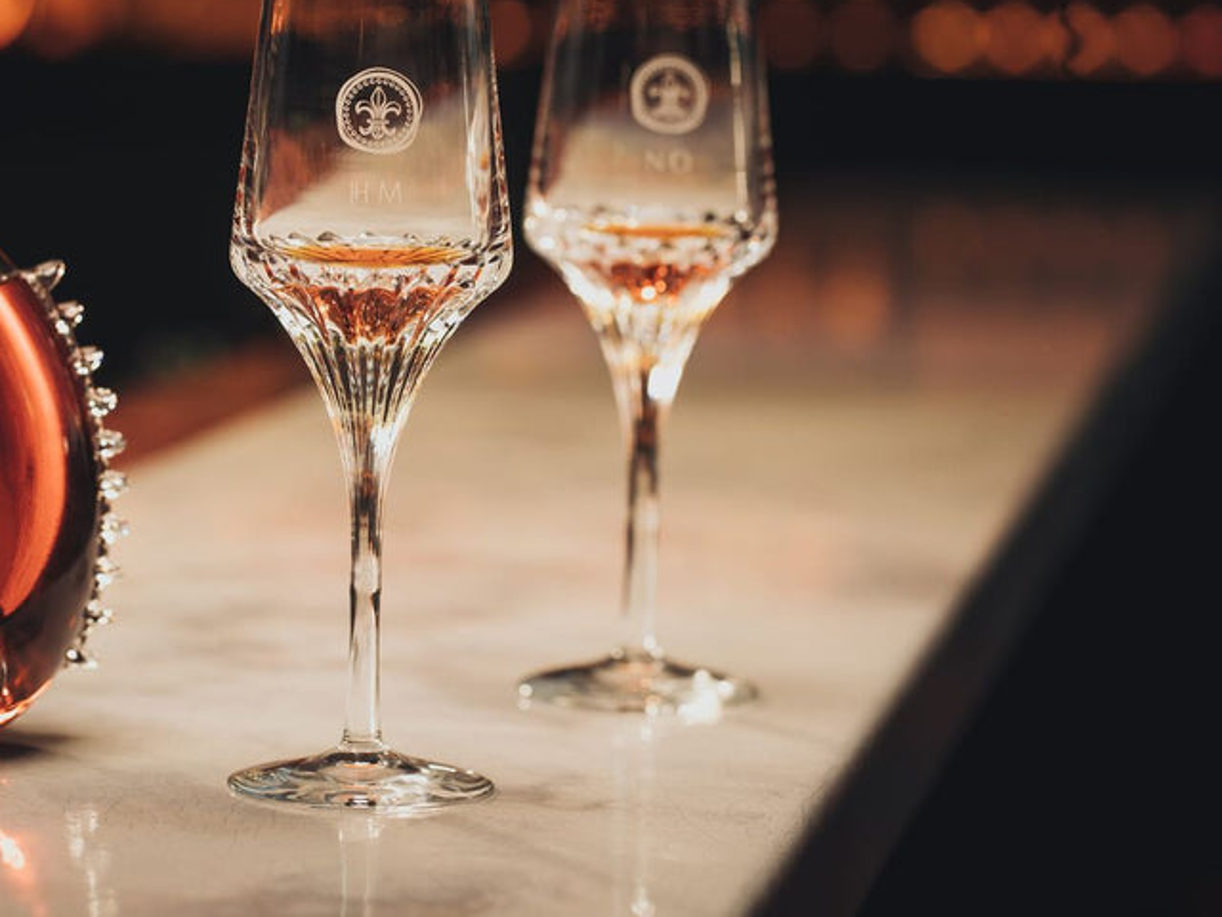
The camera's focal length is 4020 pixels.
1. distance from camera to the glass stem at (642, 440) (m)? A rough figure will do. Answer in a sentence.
The estimated depth of the glass stem at (642, 440) from the camera is 1.12 metres.
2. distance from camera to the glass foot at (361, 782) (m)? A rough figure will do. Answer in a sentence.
The estimated depth of the glass foot at (361, 782) from the camera is 0.94 metres.
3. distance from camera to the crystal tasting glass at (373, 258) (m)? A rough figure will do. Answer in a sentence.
The estimated depth of the crystal tasting glass at (373, 258) from the camera is 0.92 metres.
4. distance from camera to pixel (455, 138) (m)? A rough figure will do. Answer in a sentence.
The estimated depth of pixel (455, 138) from the camera is 0.91 metres.
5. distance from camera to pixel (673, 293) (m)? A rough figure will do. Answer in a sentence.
The estimated depth of pixel (673, 293) from the camera is 1.11 metres.
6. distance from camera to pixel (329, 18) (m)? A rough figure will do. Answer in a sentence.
The estimated depth of pixel (329, 18) from the camera is 0.90 metres.
